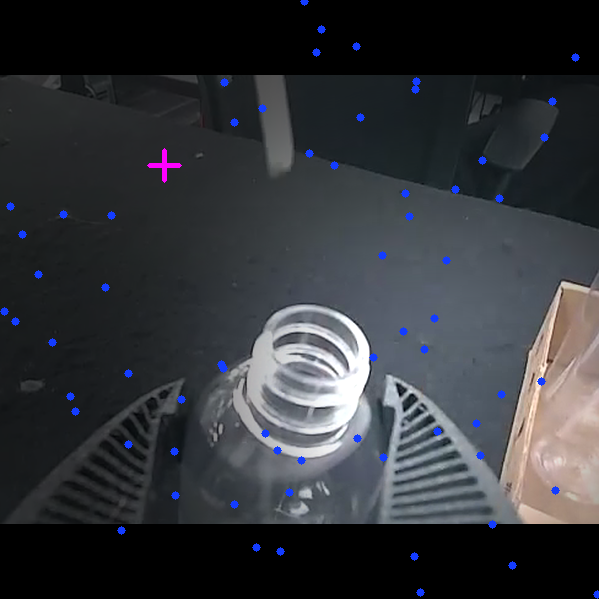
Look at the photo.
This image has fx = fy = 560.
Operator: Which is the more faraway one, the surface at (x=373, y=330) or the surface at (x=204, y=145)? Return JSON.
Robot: {"estimate": "surface at (x=204, y=145)"}
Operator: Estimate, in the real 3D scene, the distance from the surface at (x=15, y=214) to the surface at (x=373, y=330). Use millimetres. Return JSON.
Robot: {"estimate_mm": 292}
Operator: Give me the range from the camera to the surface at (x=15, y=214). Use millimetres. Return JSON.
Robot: {"estimate_mm": 421}
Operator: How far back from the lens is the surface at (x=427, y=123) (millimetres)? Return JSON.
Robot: {"estimate_mm": 726}
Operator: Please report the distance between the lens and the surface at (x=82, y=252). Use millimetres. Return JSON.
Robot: {"estimate_mm": 384}
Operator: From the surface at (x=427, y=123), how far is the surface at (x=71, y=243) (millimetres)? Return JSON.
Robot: {"estimate_mm": 503}
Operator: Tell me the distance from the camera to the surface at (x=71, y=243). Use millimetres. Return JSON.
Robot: {"estimate_mm": 391}
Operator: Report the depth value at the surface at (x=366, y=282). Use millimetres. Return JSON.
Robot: {"estimate_mm": 366}
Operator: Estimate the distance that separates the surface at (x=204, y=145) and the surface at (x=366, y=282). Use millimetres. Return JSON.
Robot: {"estimate_mm": 247}
